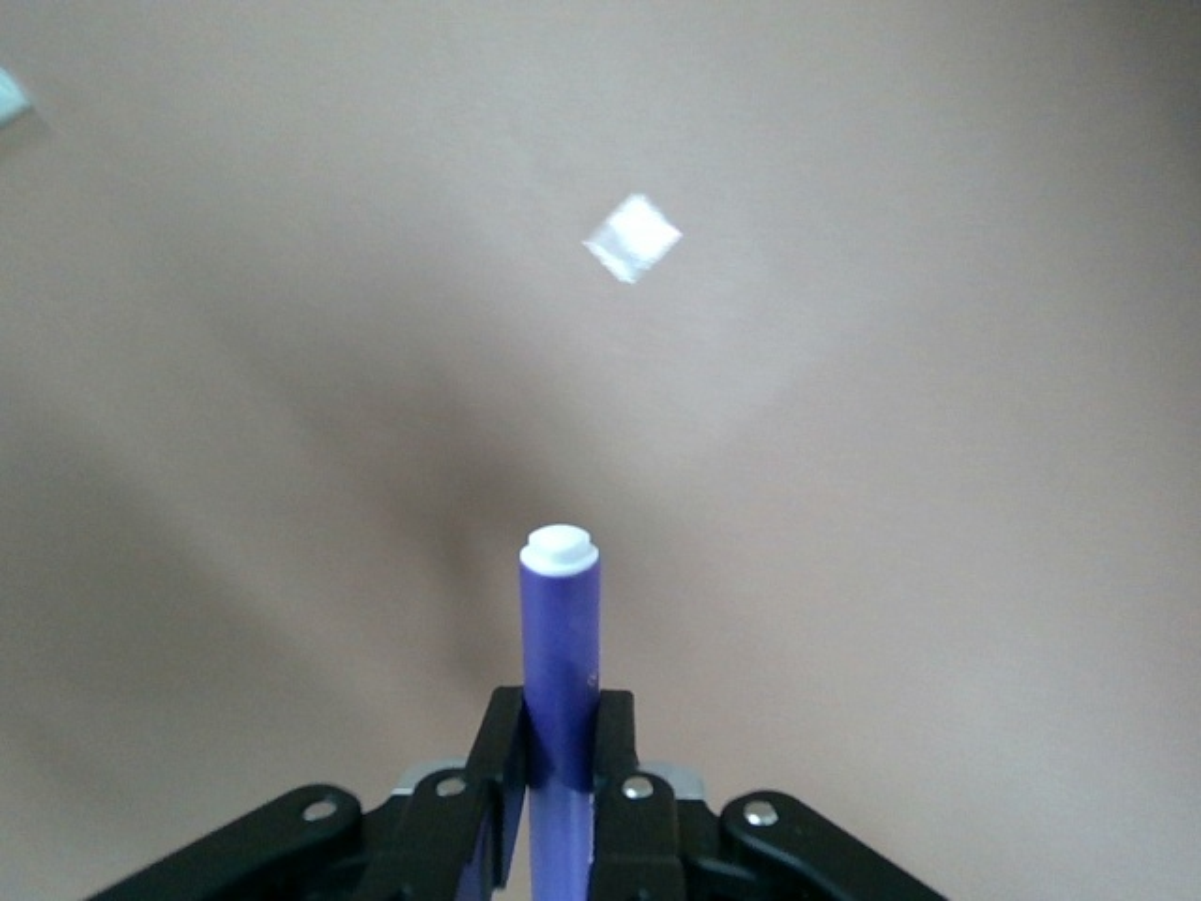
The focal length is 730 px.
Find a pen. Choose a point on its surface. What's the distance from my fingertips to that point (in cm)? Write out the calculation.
Where the fingertips would meet: pixel (560, 733), depth ≈ 16.4 cm
Pen: pixel (560, 648), depth ≈ 14.0 cm
Ahead = object depth - fingertip depth = 14.0 - 16.4 = -2.4 cm
Right of the fingertips ≈ 0.1 cm
Down from the fingertips ≈ -2.6 cm
Total distance = √(ahead² + right² + down²) = √((-2.4)² + 0.1² + (-2.6)²) = 3.5 cm
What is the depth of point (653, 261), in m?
0.30
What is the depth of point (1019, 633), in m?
0.35
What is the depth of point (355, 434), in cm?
30.8
